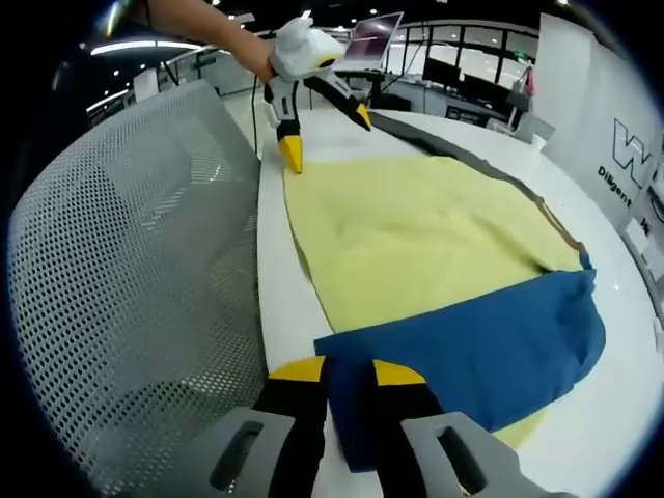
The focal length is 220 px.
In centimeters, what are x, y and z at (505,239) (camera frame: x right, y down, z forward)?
(17.4, -2.3, 19.0)

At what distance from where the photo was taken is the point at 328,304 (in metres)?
0.145

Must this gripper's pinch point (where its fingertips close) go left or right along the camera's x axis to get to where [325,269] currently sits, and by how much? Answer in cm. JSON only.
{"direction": "left", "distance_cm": 2.6}

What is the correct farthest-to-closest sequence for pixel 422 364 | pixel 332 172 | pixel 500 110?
1. pixel 500 110
2. pixel 332 172
3. pixel 422 364

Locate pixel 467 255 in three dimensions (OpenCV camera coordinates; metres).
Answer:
(0.113, -0.004, 0.179)

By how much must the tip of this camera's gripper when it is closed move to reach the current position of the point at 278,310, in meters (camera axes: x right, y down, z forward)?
(-0.056, -0.021, 0.015)

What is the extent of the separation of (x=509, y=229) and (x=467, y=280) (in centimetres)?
11.7

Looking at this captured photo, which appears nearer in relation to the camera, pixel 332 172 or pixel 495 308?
pixel 495 308

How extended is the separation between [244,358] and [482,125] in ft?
8.774

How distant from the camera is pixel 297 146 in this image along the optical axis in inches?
9.10

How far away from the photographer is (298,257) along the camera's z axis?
173 mm

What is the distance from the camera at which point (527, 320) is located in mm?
136

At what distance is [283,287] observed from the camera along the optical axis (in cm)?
15.5

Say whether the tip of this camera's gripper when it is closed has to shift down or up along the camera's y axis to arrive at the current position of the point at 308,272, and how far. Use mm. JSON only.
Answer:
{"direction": "up", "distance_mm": 46}

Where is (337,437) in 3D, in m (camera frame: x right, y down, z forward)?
(-0.004, 0.099, 0.093)

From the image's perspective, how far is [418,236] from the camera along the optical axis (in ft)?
0.621

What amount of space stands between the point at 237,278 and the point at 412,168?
255mm

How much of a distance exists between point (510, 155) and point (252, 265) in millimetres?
688

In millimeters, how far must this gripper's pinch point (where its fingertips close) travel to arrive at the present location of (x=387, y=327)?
22

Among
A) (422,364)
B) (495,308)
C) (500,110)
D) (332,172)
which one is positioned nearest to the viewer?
(422,364)

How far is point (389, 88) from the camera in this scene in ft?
7.109

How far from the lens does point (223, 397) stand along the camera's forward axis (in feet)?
0.307

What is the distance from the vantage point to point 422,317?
0.461ft

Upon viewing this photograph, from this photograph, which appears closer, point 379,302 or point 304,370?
point 304,370

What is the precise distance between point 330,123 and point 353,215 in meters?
0.313

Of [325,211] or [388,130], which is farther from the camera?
[388,130]

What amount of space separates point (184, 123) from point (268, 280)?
18.3 cm
